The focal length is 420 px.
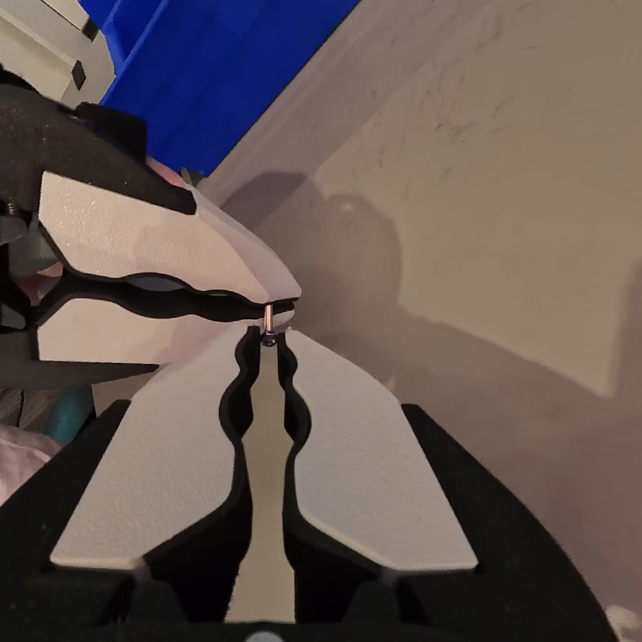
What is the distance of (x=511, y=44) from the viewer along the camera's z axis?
0.241 meters

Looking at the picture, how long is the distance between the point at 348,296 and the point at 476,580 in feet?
0.671

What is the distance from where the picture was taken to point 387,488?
7.4cm

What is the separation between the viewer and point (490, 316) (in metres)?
0.214

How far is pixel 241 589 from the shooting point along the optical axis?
25.0 cm

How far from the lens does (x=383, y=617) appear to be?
0.053 meters

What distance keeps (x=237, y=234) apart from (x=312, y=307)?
135 millimetres

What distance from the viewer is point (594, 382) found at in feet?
0.612

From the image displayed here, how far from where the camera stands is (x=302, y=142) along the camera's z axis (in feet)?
1.004

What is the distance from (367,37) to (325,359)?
264 millimetres

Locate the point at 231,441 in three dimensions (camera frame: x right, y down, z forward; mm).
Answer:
(-18, 24, 80)

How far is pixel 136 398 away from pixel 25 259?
0.077 metres

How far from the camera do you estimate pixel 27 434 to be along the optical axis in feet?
1.294

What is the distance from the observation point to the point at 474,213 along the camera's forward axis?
230 mm

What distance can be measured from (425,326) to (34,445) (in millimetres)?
393

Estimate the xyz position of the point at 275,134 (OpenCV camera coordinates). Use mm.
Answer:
(-36, -134, 323)

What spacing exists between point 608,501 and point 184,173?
1.177 ft

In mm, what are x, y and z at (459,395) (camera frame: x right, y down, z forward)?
(65, 37, 212)
